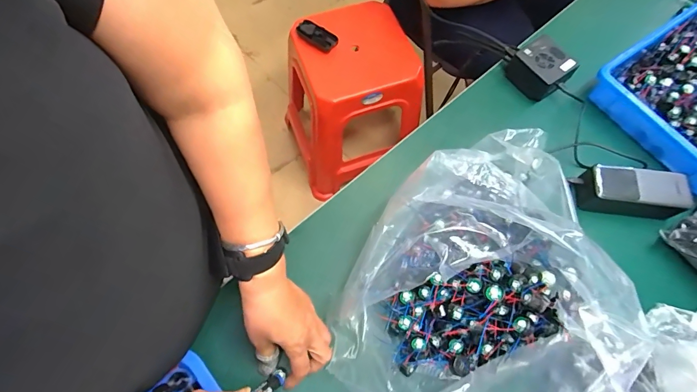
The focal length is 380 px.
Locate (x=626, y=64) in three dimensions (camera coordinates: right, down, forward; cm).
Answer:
(45.6, -21.6, 63.0)

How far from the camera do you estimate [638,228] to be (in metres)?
0.545

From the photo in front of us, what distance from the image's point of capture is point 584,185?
54.2cm

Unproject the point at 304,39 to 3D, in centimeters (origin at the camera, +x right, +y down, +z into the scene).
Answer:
(-11.6, -41.1, 100.8)

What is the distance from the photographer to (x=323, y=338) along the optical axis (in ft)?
1.467

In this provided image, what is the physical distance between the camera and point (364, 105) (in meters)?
0.984

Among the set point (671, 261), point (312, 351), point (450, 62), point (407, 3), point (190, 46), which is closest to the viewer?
point (190, 46)

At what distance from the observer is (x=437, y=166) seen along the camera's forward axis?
0.465 m

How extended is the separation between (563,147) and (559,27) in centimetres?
44.8

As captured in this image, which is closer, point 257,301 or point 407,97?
point 257,301

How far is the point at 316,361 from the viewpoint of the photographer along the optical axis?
446 mm

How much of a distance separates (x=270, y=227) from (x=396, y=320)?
0.186 meters

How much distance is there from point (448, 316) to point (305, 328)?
156 millimetres

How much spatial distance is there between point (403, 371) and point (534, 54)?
20.10 inches

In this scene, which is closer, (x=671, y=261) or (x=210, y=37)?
(x=210, y=37)

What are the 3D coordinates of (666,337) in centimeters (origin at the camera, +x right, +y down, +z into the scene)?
(27.0, 12.0, 32.7)

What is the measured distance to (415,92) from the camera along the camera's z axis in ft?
3.337

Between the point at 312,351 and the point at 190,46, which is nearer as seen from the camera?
the point at 190,46

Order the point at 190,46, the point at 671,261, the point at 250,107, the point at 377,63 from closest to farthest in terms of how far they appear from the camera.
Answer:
the point at 190,46, the point at 250,107, the point at 671,261, the point at 377,63

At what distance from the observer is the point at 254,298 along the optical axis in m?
0.399

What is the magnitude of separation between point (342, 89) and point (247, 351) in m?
0.675

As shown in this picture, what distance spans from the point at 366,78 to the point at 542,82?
1.571 ft

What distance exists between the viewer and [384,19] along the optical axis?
41.33 inches
